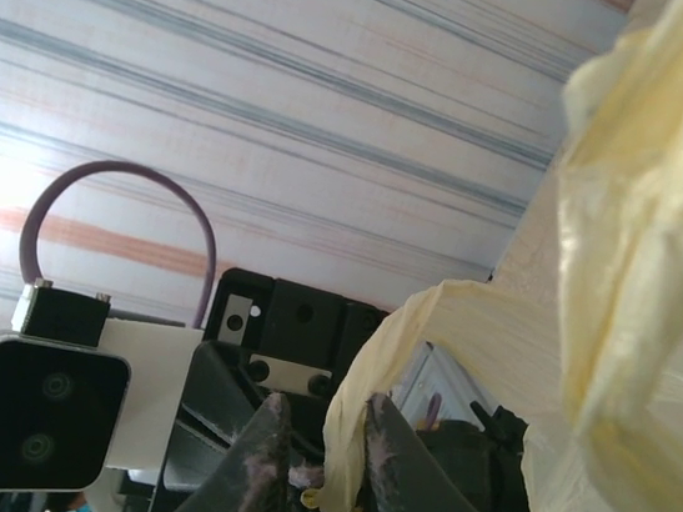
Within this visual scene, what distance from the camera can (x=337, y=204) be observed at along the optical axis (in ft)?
2.275

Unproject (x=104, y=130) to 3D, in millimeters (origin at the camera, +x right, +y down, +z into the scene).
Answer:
(-297, -157, 600)

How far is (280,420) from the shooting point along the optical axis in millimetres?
81

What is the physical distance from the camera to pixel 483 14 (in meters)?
0.621

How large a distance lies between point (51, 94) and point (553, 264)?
0.632 m

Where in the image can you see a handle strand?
[358, 387]

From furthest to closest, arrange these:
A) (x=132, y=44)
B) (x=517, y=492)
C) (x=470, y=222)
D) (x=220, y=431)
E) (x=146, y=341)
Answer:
(x=470, y=222) > (x=132, y=44) > (x=517, y=492) > (x=146, y=341) > (x=220, y=431)

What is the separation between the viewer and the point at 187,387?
0.511ft

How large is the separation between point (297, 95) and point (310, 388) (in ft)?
1.715

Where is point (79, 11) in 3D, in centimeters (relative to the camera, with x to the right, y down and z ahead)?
(-29.9, -27.8, 54.4)

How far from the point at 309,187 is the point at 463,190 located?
22.5cm

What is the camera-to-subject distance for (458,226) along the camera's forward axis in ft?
2.422

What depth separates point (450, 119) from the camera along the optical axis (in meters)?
0.670

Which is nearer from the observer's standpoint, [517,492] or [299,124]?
[517,492]

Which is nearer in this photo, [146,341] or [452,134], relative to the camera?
[146,341]

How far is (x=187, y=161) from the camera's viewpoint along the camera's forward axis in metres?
0.633

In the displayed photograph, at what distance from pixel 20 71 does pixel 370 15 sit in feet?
1.381

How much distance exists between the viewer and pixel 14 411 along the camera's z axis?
0.445ft
